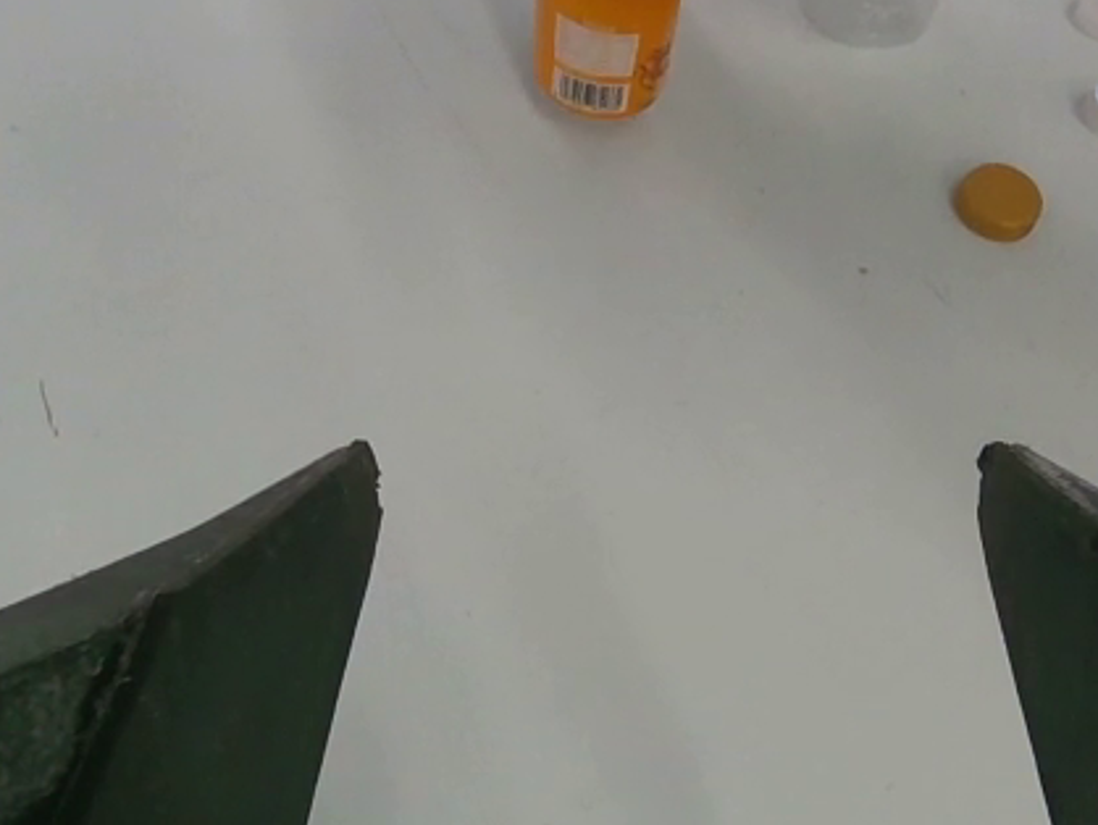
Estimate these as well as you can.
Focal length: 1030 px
(1) Starting at the orange bottle located at x=608, y=3 in the picture, which direction, left or right, leads horizontally to the cap located at x=999, y=198?
Solution: right
(2) Suppose two grippers wait at opposite side edges of the image. Which one, right or left, has the shorter reach to the cap located at x=999, y=198?
Solution: right
